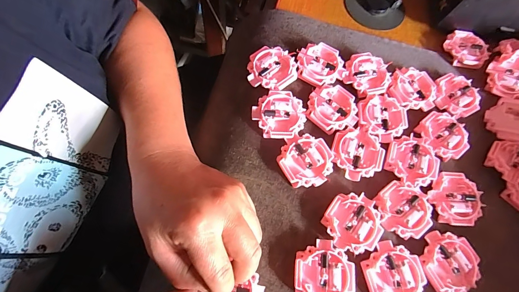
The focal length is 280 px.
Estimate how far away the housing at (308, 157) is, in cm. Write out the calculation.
Endpoints: (276, 158), (333, 158)
Physical span ≈ 5.7 cm
Span in the image = 333 − 276 = 57 px
Depth = focal length × physical span / span in the image = 280 × 5.7 / 57 = 28.0 cm
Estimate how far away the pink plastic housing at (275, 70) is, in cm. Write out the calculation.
Endpoints: (247, 68), (297, 68)
Physical span ≈ 5.6 cm
Span in the image = 297 − 247 = 50 px
Depth = focal length × physical span / span in the image = 280 × 5.6 / 50 = 31.4 cm
